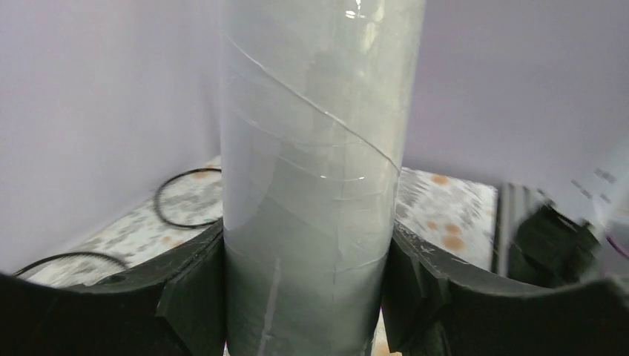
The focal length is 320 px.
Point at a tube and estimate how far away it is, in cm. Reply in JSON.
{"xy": [320, 55], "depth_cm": 7.5}
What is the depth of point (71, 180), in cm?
58.9
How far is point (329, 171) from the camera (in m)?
0.084
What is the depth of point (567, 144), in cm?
65.4
